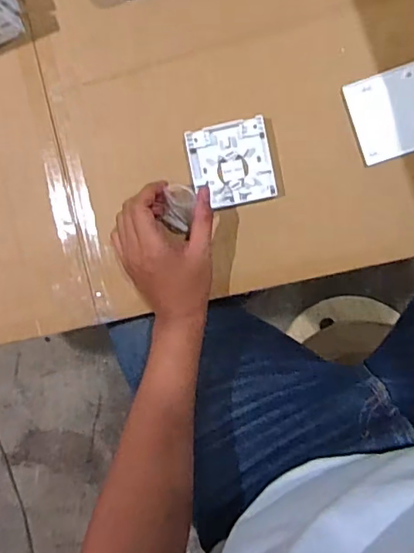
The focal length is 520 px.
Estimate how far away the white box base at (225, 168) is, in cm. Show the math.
Edges: (221, 123), (237, 206)
Real span: about 9.1 cm
Span in the image = sqrt((237 - 221)^2 + (206 - 123)^2) = 85 px
Distance from the camera = focal length * real span / span in the image = 520 * 9.1 / 85 = 55.7 cm
